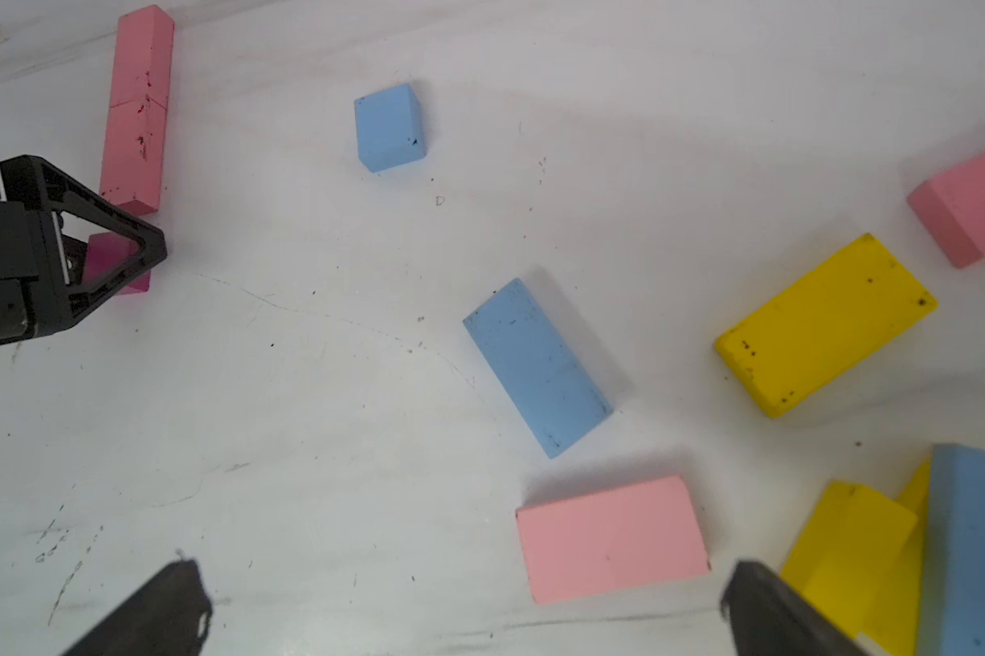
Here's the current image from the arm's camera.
**Horizontally in the image, is the small blue cube located at x=387, y=128 on the left or the right of the loose pink block located at x=611, y=539?**
left

**The small blue cube located at x=387, y=128 wider than 8.1 cm?**
no

**To get the small blue cube located at x=387, y=128 onto the loose pink block located at x=611, y=539, is the required image direction down or up?**
down

